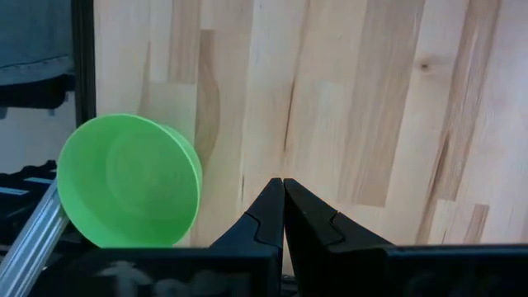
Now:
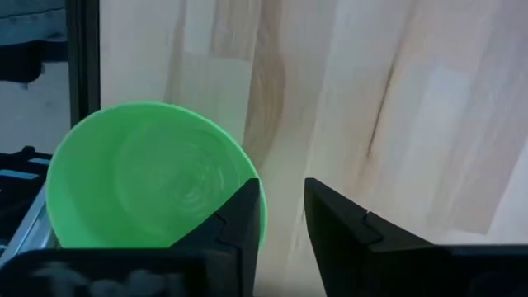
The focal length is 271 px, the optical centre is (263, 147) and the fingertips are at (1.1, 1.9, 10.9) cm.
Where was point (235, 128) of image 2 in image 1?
[189, 133]
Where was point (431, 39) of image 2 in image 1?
[318, 64]
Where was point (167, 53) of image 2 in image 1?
[139, 82]
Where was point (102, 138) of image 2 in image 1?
[96, 142]
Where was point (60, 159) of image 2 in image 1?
[64, 161]
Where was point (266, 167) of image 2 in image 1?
[212, 160]
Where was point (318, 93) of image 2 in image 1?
[243, 105]
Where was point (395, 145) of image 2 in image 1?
[304, 140]
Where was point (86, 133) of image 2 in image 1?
[82, 138]
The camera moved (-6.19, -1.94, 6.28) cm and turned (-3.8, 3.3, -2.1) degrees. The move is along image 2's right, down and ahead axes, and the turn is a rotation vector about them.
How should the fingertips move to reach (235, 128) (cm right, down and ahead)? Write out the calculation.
Match in image 1: (189, 133)
Lens distortion: small
Corrected for the turn = (189, 133) rotated by (3.8, -3.3, 2.1) degrees = (172, 111)
Shift in x = 172 - 235 = -63 px
Pixels from centre = 172 - 263 = -91 px
Depth = (focal length * move right - pixels from centre * move ahead) / shift = (271 * (-6.19) - (-91) * 6.28) / (-63) = (-1677.49 - (-571.48)) / (-63) = -1106.01 / (-63) = 17.6 cm
Right of the camera = (x - centre x) * depth / focal length = (235 - 263) * 17.6 / 271 = -1.8 cm
Down from the camera = (y - centre y) * depth / focal length = (128 - 147) * 17.6 / 271 = -1.2 cm
From the fingertips = (right, down, depth) - fingertips = (-1.8, -1.2, 17.6) - (1.1, 1.9, 10.9) = (-2.9, -3.1, 6.7) cm
Would closing now pinch that exact spot? no
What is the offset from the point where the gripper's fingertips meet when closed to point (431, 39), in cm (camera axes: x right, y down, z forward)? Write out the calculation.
Match in image 1: (318, 64)
Lens distortion: small
Corrected for the turn = (318, 64) rotated by (3.8, -3.3, 2.1) degrees = (306, 47)
Shift in x = 306 - 431 = -125 px
Pixels from centre = 306 - 263 = 43 px
Depth = (focal length * move right - pixels from centre * move ahead) / shift = (271 * (-6.19) - 43 * 6.28) / (-125) = (-1677.49 - 270.04) / (-125) = -1947.53 / (-125) = 15.6 cm
Right of the camera: about 9.8 cm
Down from the camera: about -6.3 cm
From the fingertips = (right, down, depth) - fingertips = (9.8, -6.3, 15.6) - (1.1, 1.9, 10.9) = (8.7, -8.2, 4.7) cm
Would closing now pinch that exact spot? no
